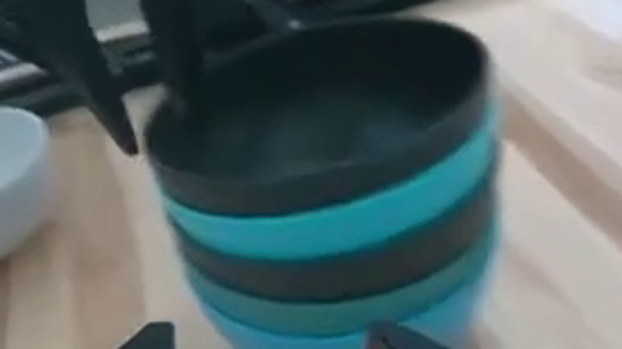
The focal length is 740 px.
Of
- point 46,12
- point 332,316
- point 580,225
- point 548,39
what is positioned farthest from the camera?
point 548,39

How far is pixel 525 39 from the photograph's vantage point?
2.140 ft

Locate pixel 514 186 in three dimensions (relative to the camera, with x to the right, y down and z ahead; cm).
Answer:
(12.5, 0.9, 49.0)

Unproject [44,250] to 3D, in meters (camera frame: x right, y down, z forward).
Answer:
(-0.192, 0.054, 0.507)

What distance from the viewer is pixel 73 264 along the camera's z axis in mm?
490

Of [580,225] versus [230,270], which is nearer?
[230,270]

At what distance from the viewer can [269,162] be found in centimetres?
35.6

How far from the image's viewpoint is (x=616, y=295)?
40.2cm

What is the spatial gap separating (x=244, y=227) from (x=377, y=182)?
52 millimetres

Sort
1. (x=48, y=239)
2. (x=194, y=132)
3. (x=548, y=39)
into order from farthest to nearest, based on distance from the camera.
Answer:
(x=548, y=39) > (x=48, y=239) > (x=194, y=132)

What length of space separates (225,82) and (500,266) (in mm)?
194

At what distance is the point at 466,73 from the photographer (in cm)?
31.7

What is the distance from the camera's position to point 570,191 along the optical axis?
1.567 ft

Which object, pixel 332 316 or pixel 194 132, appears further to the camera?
pixel 194 132

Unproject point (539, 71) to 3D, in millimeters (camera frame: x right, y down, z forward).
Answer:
(171, -78, 603)

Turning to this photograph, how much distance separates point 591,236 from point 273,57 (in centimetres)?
21.6

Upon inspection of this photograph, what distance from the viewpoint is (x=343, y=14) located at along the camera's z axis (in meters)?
0.727

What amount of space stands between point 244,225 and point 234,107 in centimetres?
9.2

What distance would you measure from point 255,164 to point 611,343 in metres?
0.194

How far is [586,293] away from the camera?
0.406 metres

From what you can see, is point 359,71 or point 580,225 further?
point 580,225

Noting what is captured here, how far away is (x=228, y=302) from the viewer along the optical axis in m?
0.305

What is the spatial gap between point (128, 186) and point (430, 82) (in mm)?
297
